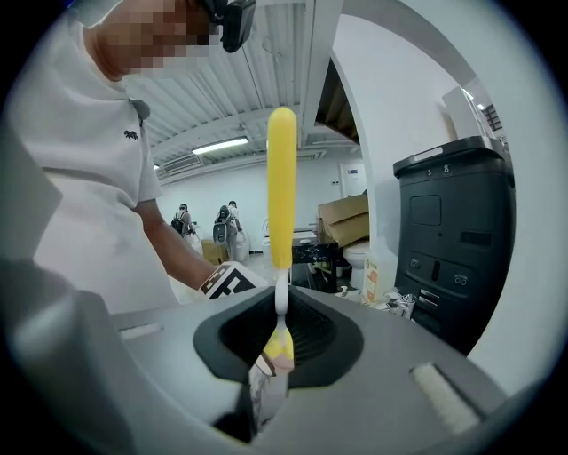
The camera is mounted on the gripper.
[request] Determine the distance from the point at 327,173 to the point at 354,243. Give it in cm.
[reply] 276.2 centimetres.
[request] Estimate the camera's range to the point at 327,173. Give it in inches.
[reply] 135.7 inches.
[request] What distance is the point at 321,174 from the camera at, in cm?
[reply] 346.4 centimetres.
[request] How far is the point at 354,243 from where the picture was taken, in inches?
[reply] 47.7 inches.
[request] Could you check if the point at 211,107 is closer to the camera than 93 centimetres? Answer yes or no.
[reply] No.
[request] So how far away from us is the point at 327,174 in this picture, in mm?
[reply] 3449 millimetres.
